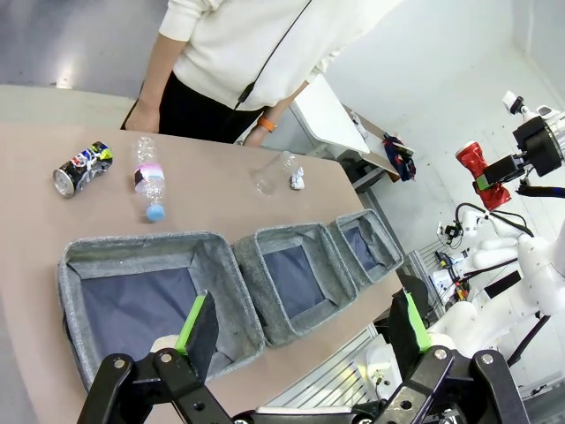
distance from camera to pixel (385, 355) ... 0.97m
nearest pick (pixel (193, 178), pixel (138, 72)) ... pixel (193, 178)
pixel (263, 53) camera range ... 0.68m
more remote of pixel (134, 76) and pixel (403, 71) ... pixel (403, 71)
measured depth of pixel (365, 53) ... 2.40m
